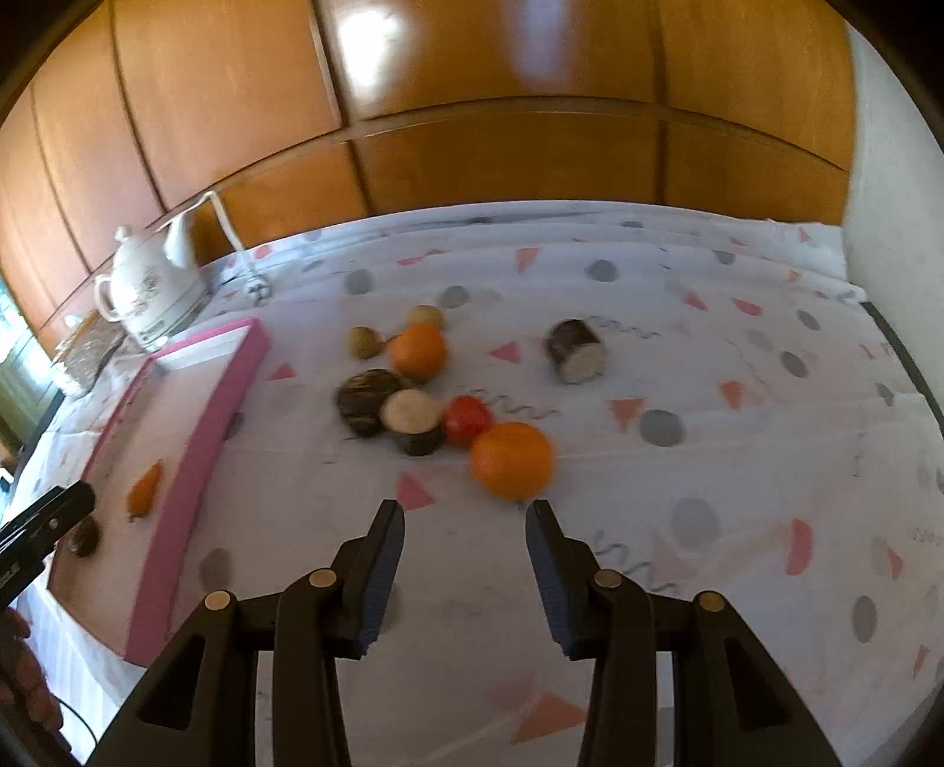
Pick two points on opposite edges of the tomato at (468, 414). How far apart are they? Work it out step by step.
Real size ~ 2.7 cm
Opposite edges: (447, 437), (482, 401)
Size in the image = sqrt((482 - 447)**2 + (437 - 401)**2) = 50 px
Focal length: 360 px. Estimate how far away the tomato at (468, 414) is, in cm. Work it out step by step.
Depth = focal length * real size / size in the image = 360 * 2.7 / 50 = 19.4 cm
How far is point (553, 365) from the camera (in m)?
0.24
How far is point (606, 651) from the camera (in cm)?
5.4
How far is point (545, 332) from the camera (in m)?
0.26
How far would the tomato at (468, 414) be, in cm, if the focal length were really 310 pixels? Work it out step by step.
Depth = focal length * real size / size in the image = 310 * 2.7 / 50 = 16.7 cm
